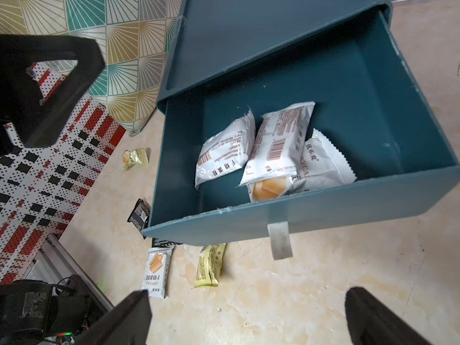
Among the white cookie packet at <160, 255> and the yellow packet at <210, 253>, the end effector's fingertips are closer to the yellow packet.
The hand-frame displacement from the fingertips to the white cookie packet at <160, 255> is 162 mm left, 199 mm down and 239 mm forward.
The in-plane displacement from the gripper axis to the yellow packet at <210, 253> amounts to 56 mm left and 150 mm down.
